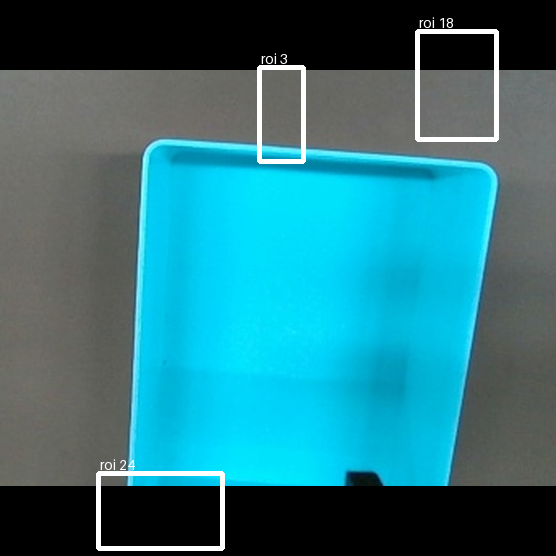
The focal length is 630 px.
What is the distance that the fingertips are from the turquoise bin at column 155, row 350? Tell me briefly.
Something like 354mm.

